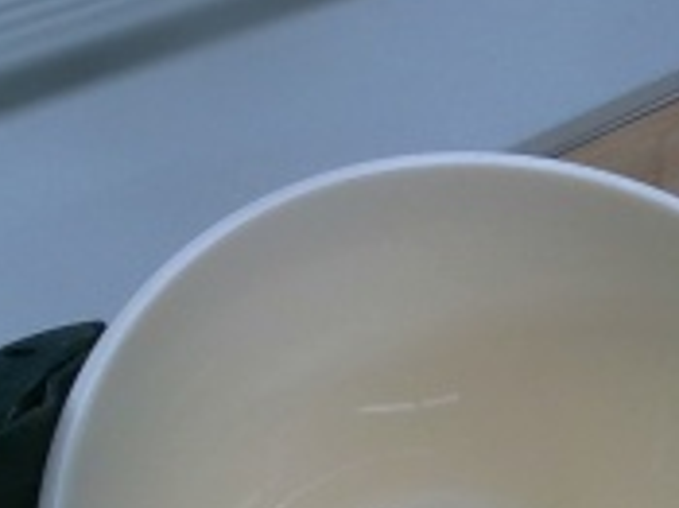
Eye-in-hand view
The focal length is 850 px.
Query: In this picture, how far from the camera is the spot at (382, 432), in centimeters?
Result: Roughly 11.6 cm from the viewpoint.
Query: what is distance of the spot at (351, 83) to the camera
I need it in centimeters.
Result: Depth: 23.9 cm.
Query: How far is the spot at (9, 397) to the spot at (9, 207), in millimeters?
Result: 141 mm or so.
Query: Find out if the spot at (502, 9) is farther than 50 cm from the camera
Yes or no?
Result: No
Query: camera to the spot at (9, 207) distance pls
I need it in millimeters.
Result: About 207 mm.
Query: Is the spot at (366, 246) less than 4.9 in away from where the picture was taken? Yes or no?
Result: Yes
